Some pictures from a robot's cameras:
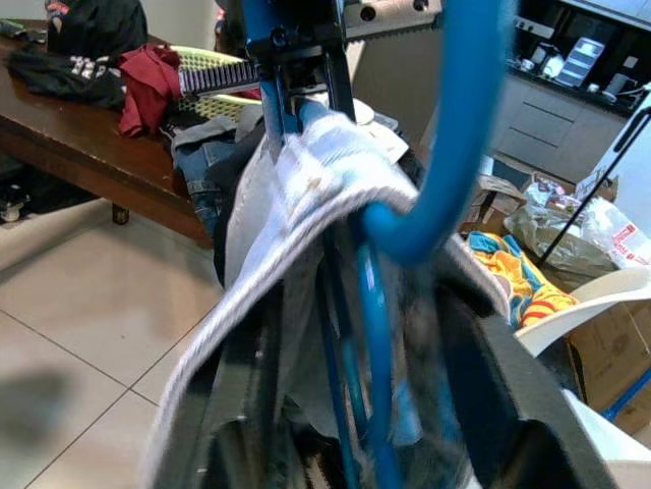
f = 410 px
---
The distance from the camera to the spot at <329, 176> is 7.7cm.
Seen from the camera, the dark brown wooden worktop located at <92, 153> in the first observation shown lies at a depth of 56.1cm.
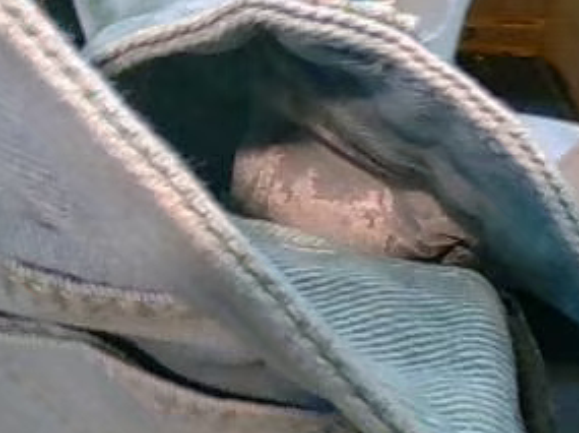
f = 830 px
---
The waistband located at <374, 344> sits 7.1cm from the camera.
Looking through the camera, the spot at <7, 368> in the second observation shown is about 12.4cm away.
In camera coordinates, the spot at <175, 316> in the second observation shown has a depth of 8.7cm.
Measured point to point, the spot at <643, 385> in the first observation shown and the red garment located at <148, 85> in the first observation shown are 137.2cm apart.
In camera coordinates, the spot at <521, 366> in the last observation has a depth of 7.7cm.
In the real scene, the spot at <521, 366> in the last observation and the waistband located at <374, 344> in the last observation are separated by 1.7cm, point to point.
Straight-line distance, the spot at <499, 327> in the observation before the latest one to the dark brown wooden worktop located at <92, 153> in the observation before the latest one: 61.4cm.
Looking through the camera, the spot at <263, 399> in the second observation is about 9.7cm away.
